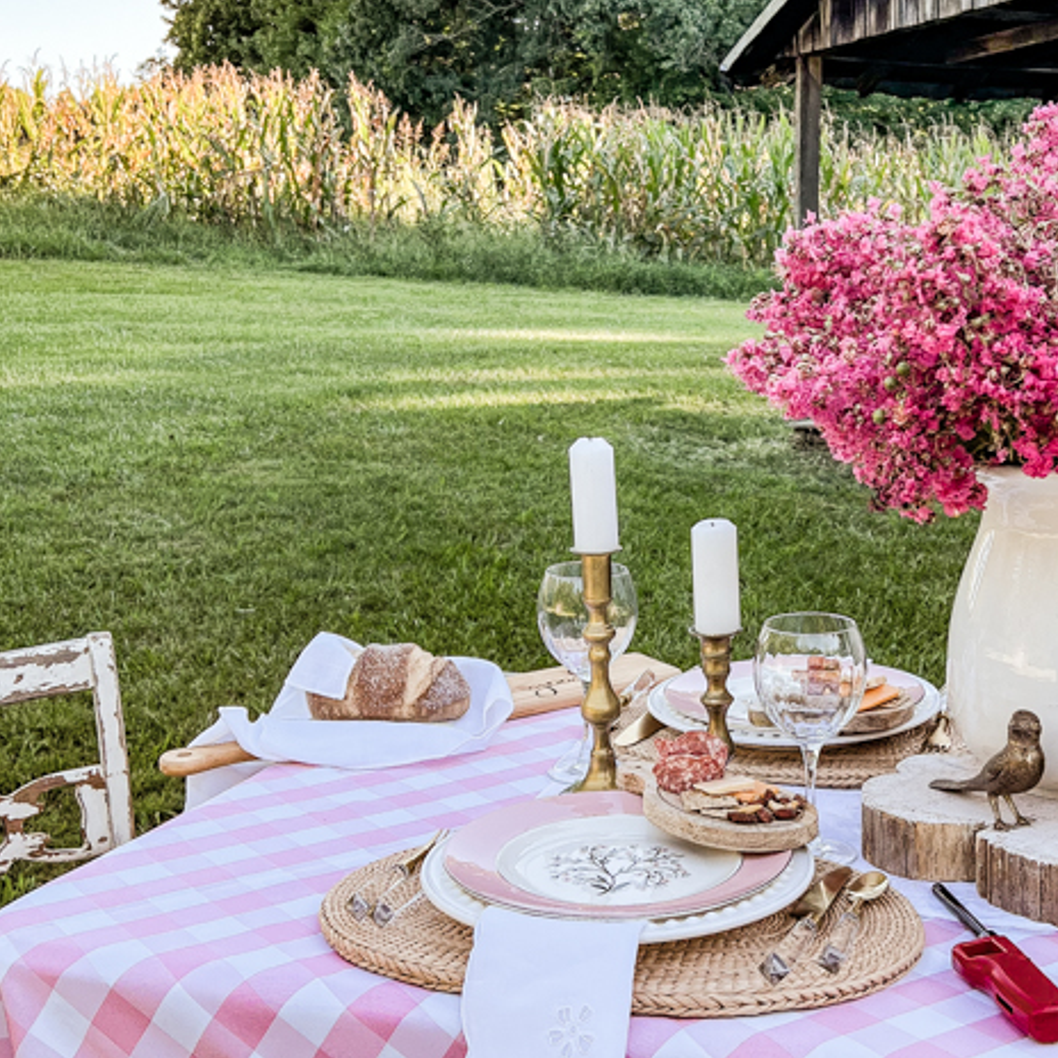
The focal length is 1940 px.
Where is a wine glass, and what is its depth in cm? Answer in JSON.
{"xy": [573, 637], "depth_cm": 160.1}
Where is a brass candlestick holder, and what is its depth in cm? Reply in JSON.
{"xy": [598, 676], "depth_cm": 158.5}
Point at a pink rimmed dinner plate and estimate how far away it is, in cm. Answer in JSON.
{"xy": [598, 863], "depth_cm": 135.4}
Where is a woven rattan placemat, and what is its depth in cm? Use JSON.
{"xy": [657, 967], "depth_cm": 123.7}
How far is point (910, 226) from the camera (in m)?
1.341
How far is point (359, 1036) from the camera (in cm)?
122.5
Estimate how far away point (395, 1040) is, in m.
1.211
